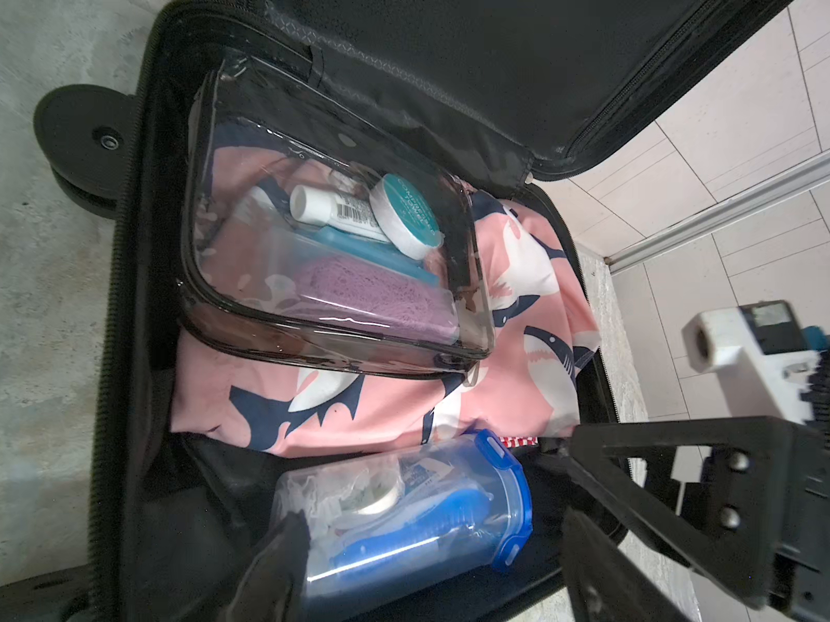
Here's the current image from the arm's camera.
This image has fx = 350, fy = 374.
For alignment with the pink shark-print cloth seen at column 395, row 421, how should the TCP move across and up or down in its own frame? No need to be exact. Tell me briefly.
Shift 2 cm left and 6 cm down.
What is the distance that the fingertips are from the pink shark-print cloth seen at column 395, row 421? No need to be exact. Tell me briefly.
The gap is 12 cm.
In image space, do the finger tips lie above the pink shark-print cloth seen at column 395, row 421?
No.
